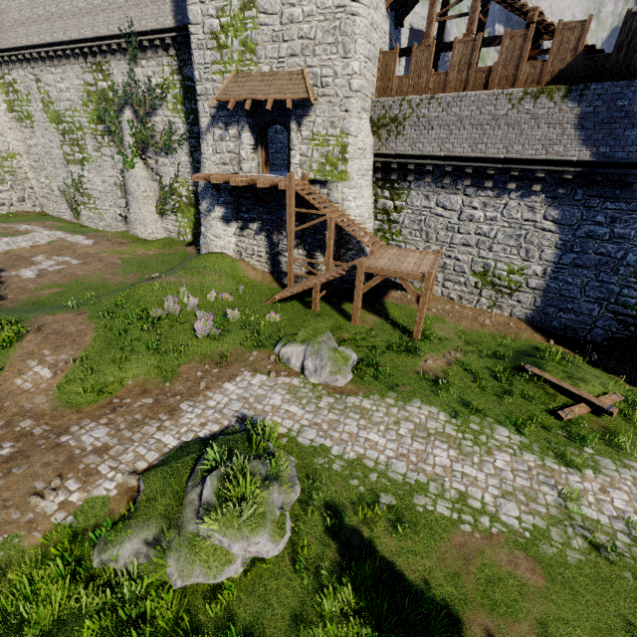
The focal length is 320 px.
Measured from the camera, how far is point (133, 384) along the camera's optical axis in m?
11.5

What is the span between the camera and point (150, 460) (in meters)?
8.74

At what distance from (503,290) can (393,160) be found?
907cm

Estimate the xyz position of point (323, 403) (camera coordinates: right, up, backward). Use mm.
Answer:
(191, -2966, -11102)

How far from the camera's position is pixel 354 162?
16766 millimetres

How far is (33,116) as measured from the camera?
28547 mm

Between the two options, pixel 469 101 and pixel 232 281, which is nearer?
pixel 469 101

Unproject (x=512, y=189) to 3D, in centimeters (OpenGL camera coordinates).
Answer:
(907, 604, -1492)

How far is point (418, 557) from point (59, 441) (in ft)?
32.4

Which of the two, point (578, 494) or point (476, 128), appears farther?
point (476, 128)

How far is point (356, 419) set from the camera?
10.5 m

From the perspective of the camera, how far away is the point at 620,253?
13.3 m

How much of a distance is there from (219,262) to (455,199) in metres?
14.1

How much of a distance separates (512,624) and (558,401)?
8.03 metres

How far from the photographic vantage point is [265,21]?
50.8 feet

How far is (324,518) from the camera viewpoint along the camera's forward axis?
7602 mm

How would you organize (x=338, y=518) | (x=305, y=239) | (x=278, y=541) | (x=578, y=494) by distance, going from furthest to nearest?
1. (x=305, y=239)
2. (x=578, y=494)
3. (x=338, y=518)
4. (x=278, y=541)

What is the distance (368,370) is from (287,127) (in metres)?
14.2

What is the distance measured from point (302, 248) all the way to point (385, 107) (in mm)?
8552

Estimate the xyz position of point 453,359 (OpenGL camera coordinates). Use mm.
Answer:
(5816, -1781, -13734)

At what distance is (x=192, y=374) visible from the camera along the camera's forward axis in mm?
12227

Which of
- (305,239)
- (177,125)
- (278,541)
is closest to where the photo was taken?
(278,541)

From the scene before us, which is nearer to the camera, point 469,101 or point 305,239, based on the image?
point 469,101
